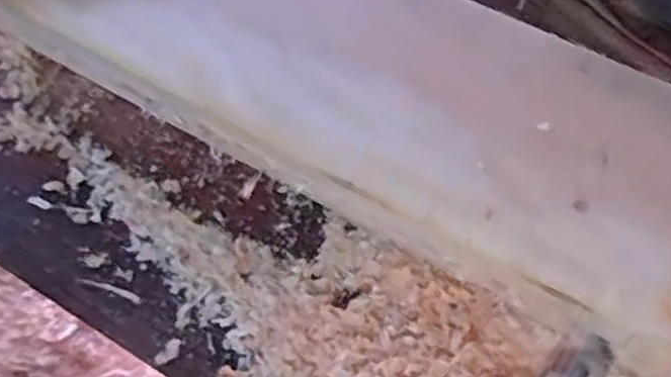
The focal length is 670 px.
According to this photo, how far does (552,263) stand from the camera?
0.822 feet

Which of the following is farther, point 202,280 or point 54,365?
point 54,365

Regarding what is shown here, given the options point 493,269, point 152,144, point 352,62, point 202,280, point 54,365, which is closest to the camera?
point 493,269

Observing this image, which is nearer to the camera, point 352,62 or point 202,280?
point 352,62

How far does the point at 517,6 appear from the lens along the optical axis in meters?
0.475

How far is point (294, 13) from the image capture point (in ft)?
1.084

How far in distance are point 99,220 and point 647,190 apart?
0.879 ft

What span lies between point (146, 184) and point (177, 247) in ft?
0.133

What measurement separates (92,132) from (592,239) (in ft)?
0.886

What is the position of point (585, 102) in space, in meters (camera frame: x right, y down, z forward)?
(0.107, -0.037, 0.277)

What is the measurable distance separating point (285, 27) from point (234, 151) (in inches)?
2.50

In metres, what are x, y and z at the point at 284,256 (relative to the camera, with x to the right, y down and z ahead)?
(-0.023, 0.035, 0.343)

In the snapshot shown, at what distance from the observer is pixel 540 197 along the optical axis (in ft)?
0.866

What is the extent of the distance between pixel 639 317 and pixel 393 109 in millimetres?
135

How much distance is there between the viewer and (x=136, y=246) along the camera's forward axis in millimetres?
358

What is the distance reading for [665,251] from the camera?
0.243 meters

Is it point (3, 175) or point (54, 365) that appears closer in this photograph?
point (3, 175)

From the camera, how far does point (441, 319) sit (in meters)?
0.306

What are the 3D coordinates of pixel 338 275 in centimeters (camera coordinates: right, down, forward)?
(0.3, 4.3, 33.3)

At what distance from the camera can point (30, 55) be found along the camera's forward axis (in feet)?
1.353

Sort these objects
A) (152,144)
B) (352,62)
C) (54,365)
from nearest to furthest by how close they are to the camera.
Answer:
(352,62), (152,144), (54,365)

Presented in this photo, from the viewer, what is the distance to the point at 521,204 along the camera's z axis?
0.868 feet

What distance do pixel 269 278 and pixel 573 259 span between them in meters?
0.153
